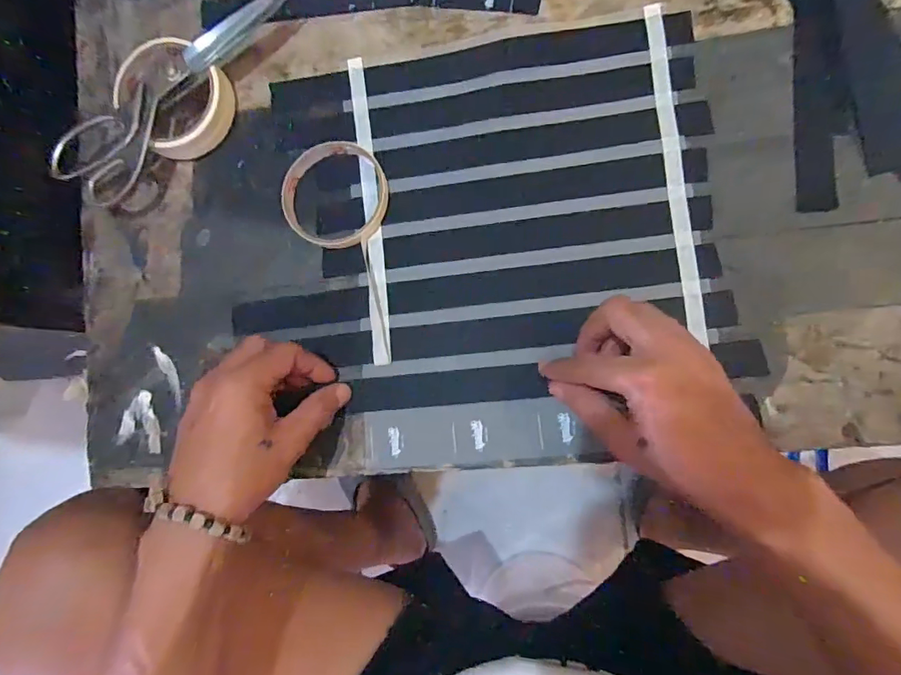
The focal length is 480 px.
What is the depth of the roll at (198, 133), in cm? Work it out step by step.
Edges: (133, 50), (219, 145)
Physical size ≈ 10.3 cm
Apparent size = √((219 − 133)² + (145 − 50)²) = 128 px
Depth = focal length × physical size ÷ apparent size = 480 × 10.3 ÷ 128 = 38.6 cm
